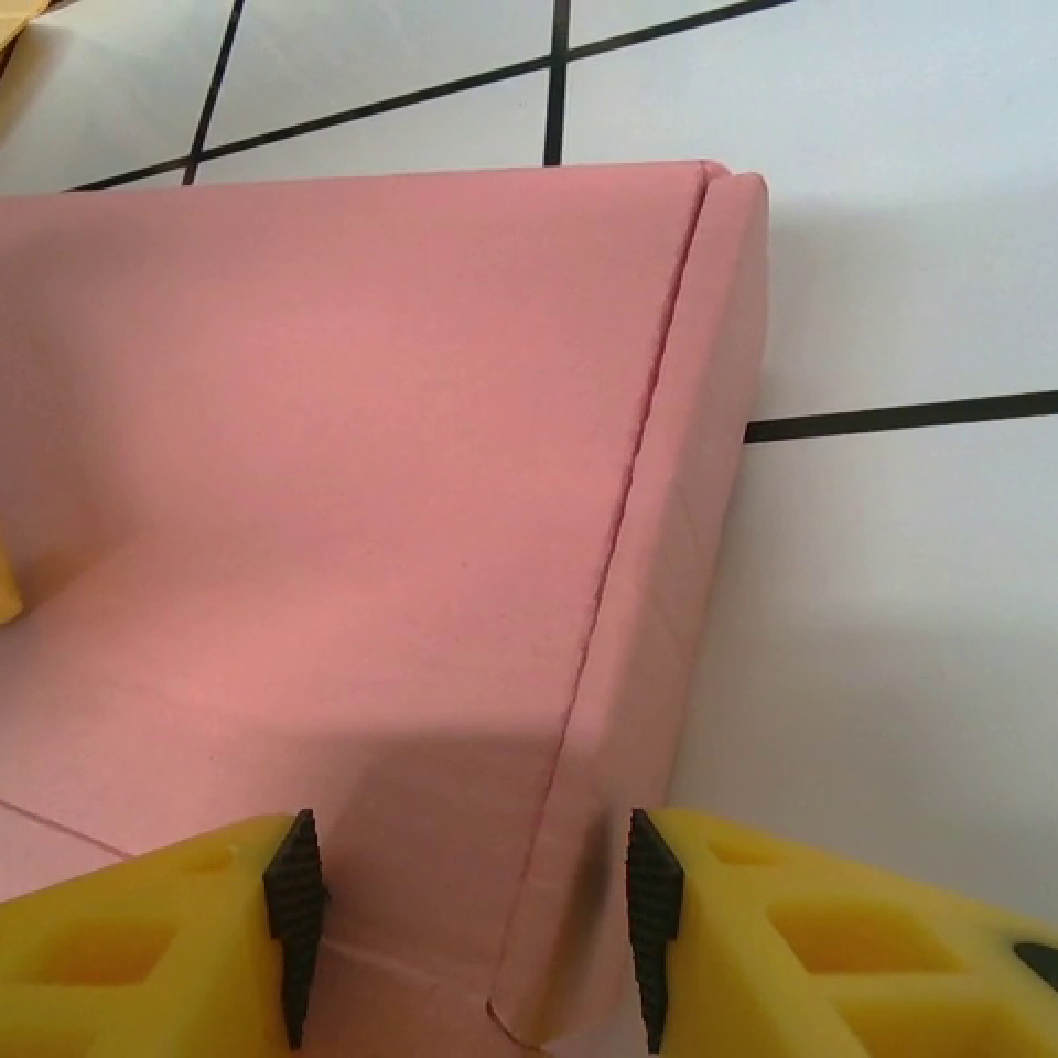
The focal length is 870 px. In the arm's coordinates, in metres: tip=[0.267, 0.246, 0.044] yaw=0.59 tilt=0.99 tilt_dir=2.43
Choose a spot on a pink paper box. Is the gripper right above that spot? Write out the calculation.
Pink paper box: pixel (358, 463)
Where the gripper would land: (475, 860)
Offset right in the picture ≈ -0.014 m
Offset up in the picture ≈ 0.051 m
Picture right, in the arm's axes = (cos(yaw), sin(yaw)) = (cos(0.59), sin(0.59)) = (0.831, 0.556)
Picture up, in the arm's axes = (-sin(yaw), cos(yaw)) = (-0.556, 0.831)
Move = offset right · picture right + offset up · picture up = -0.014 · (0.831, 0.556) + 0.051 · (-0.556, 0.831) = (-0.040, 0.035) m
Target = tip + move = (0.267, 0.246) + (-0.040, 0.035) = (0.227, 0.281) m
Distance to move = √((-0.040)² + 0.035²) = 0.053 m
Lined up (within 0.02 m)? 0.053 ≥ 0.02, so no
